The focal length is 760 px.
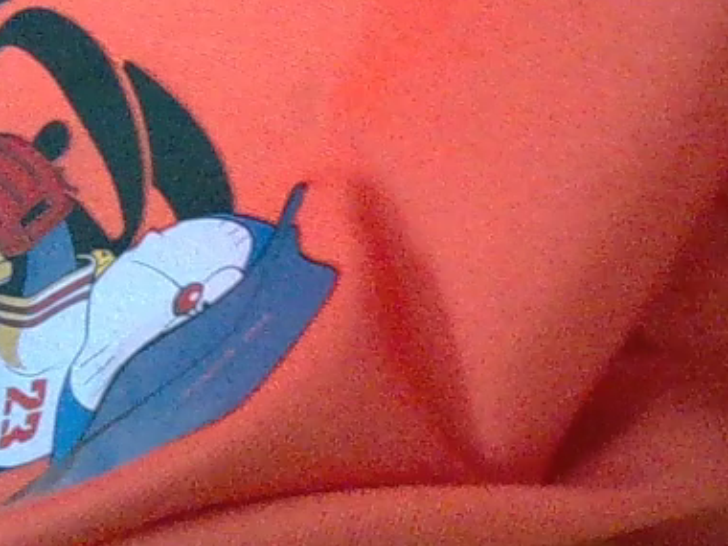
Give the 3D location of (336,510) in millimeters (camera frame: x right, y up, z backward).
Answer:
(-2, -21, -68)

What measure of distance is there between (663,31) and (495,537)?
0.047 m

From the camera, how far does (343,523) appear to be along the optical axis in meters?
0.067

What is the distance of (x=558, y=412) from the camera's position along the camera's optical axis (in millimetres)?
69

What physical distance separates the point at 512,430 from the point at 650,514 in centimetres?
1.4

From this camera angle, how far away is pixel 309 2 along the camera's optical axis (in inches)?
3.43

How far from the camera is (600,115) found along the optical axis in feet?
0.215

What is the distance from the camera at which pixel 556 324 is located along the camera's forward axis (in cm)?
6.7

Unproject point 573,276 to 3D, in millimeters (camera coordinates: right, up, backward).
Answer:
(19, 0, -67)

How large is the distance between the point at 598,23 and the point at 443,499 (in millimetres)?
45

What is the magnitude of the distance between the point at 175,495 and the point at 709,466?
0.049 m

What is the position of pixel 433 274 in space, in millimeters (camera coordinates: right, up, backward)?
(7, 0, -72)

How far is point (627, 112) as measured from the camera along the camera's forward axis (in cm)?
6.5

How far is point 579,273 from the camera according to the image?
0.067 metres

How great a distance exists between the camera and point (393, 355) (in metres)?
0.074

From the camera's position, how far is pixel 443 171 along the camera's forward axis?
7.3 cm

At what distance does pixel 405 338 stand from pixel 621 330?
2.1cm
